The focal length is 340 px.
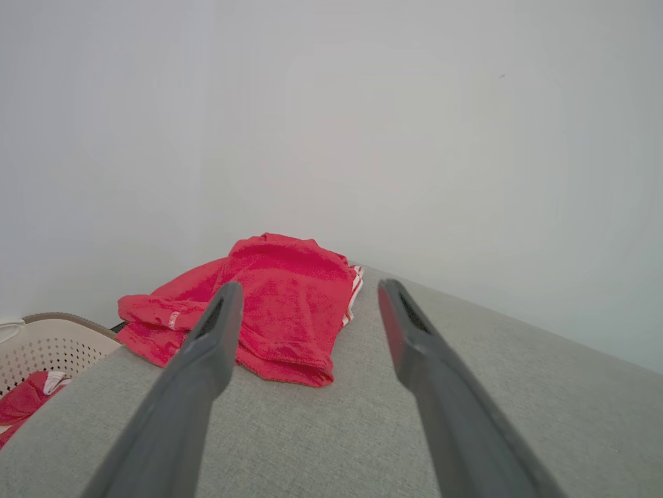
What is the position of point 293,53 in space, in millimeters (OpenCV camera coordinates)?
(-75, -381, 651)

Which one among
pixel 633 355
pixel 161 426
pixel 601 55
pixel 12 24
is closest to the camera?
pixel 161 426

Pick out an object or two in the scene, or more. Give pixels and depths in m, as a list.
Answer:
- garment [280, 310]: 0.332 m
- beige perforated laundry basket [3, 367]: 0.541 m

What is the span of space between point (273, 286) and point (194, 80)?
0.62 metres

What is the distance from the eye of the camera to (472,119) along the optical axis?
0.59 meters

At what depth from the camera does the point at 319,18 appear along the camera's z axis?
0.61 m

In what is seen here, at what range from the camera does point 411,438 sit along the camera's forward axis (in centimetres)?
27.9

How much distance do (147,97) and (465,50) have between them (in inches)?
23.39

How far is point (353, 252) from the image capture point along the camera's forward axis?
2.425 feet

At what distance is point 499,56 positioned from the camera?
0.55 metres

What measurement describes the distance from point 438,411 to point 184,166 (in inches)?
33.74

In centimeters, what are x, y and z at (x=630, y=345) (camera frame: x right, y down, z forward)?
(54.0, 17.4, 62.8)

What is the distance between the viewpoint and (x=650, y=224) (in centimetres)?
56.4

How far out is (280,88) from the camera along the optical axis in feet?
2.25

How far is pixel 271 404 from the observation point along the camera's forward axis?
0.29 m

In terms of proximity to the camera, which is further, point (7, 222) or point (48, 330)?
point (48, 330)

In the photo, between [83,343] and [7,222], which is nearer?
[7,222]

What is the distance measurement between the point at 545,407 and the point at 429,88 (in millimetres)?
506
